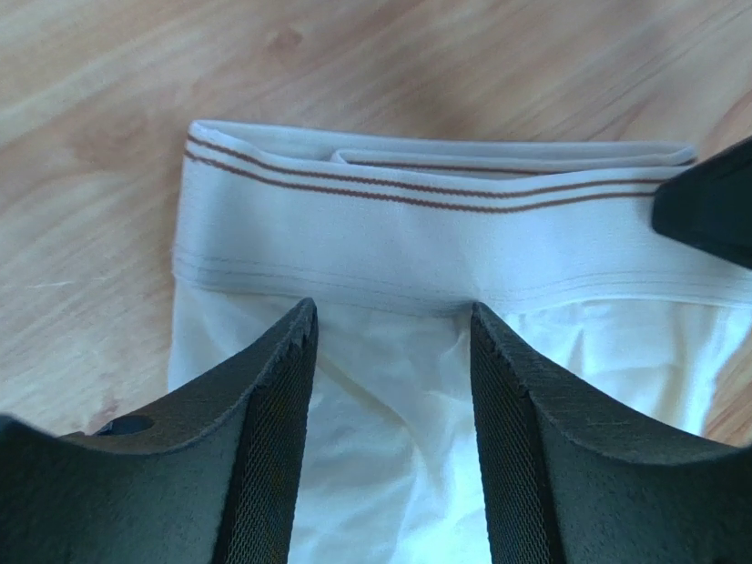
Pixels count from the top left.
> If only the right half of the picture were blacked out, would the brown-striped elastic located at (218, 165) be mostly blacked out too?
No.
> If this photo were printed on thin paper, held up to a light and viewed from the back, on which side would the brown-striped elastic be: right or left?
Right.
